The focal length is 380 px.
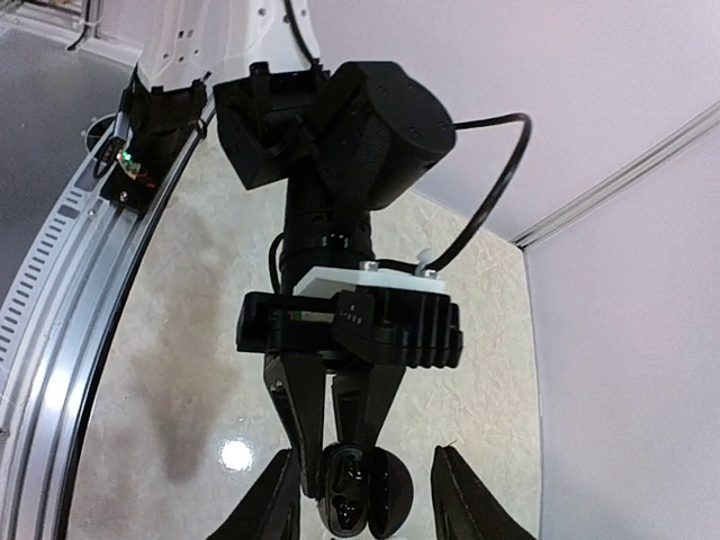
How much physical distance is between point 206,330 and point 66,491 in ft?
0.808

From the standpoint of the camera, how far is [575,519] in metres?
0.494

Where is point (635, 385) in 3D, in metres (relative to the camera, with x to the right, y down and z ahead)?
(0.459, 0.196, 0.511)

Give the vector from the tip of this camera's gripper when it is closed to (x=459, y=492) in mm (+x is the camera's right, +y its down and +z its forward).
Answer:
(19, -6, -25)

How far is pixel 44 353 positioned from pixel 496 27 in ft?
2.346

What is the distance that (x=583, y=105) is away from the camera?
0.550 meters

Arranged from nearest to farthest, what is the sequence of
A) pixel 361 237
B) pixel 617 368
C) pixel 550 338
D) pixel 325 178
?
pixel 325 178 < pixel 361 237 < pixel 617 368 < pixel 550 338

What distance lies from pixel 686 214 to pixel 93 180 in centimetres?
93.2

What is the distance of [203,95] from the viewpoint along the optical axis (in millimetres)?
375

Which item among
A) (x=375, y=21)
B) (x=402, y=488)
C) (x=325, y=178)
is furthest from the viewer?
(x=375, y=21)

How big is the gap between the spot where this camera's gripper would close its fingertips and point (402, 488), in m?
0.079

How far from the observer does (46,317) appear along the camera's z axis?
31.7cm

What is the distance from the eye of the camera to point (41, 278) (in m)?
0.328

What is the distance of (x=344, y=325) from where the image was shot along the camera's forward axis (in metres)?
0.141

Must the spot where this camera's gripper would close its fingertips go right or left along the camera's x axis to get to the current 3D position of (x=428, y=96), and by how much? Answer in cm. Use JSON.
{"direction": "right", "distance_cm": 3.5}

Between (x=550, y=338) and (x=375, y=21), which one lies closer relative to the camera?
(x=375, y=21)

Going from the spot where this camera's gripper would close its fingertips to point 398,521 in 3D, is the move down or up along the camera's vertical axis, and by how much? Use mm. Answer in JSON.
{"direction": "down", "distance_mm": 62}

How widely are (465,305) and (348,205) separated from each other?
0.496 meters

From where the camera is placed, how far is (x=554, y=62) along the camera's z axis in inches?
19.54

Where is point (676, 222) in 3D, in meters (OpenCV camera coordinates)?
(0.566, -0.083, 0.525)

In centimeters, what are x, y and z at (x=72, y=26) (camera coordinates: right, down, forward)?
(-52.4, -43.9, 45.9)

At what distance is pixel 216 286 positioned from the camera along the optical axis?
0.444m

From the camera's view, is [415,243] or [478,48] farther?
[415,243]

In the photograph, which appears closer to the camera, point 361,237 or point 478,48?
point 361,237

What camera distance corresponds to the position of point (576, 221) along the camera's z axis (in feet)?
2.464

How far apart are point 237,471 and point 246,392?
9.3 cm

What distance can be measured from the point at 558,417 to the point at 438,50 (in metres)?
0.676
